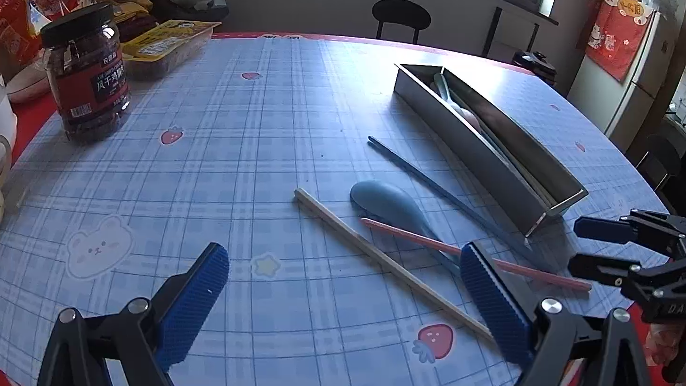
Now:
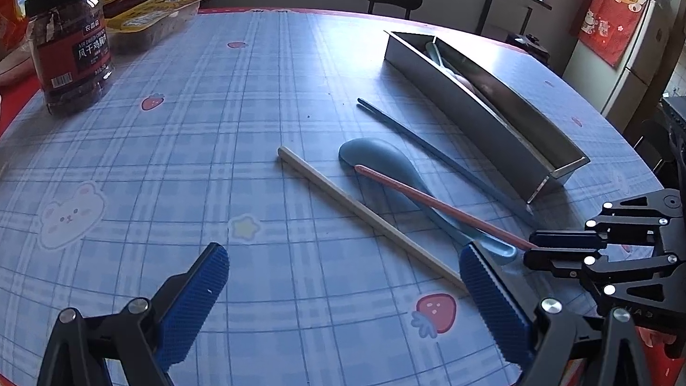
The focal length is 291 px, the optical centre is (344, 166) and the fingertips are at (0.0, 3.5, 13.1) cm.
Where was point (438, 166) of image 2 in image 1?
[442, 203]
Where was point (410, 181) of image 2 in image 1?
[416, 220]
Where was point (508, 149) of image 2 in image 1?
[508, 186]
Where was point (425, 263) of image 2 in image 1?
[427, 297]
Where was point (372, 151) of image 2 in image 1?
[381, 192]
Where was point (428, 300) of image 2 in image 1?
[428, 330]
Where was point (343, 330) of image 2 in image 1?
[353, 356]
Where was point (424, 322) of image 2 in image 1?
[424, 349]
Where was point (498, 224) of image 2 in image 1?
[496, 258]
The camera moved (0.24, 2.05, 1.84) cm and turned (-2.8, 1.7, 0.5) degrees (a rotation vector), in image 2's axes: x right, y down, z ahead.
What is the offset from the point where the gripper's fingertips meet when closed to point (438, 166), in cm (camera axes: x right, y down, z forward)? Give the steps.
In image 1: (442, 203)
Lens distortion: too large to triangulate
Depth ≈ 22.9 cm
Right of the camera ≈ 7.7 cm
Down from the camera ≈ 0.0 cm
From the fingertips = (right, down, depth) - fingertips = (7.7, 0.0, 22.9) - (0.0, 3.5, 13.1) = (7.7, -3.5, 9.8) cm
Would closing now pinch that exact spot? no
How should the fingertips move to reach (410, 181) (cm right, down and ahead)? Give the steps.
In image 1: (416, 220)
Lens distortion: too large to triangulate
Depth ≈ 19.6 cm
Right of the camera = (x - centre x) × depth / focal length = (410 - 344) × 19.6 / 291 = 4.4 cm
Down from the camera = (y - centre y) × depth / focal length = (181 - 166) × 19.6 / 291 = 1.0 cm
From the fingertips = (right, down, depth) - fingertips = (4.4, 1.0, 19.6) - (0.0, 3.5, 13.1) = (4.4, -2.5, 6.5) cm
Would closing now pinch that exact spot? no
